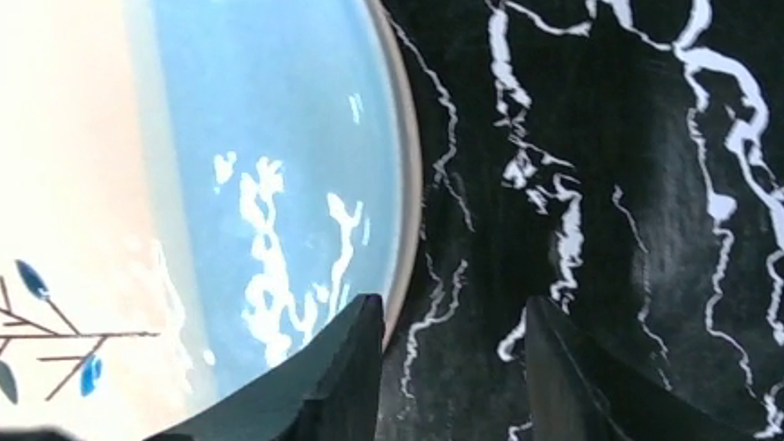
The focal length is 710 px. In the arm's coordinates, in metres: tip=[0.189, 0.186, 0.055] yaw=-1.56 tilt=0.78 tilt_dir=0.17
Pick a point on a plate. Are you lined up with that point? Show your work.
Plate: at (148, 108)
Where the gripper would land if it went straight down: (482, 277)
Offset right in the picture ≈ -0.084 m
Offset up in the picture ≈ 0.047 m
Picture right, in the arm's axes = (cos(yaw), sin(yaw)) = (cos(-1.56), sin(-1.56)) = (0.011, -1.000)
Picture up, in the arm's axes = (-sin(yaw), cos(yaw)) = (1.000, 0.011)
Move = offset right × picture right + offset up × picture up = -0.084 × (0.011, -1.000) + 0.047 × (1.000, 0.011) = (0.046, 0.085) m
Target = tip + move = (0.189, 0.186) + (0.046, 0.085) = (0.235, 0.271) m
Distance to move = √(0.046² + 0.085²) = 0.097 m
Lined up (within 0.02 m)? 0.097 ≥ 0.02, so no
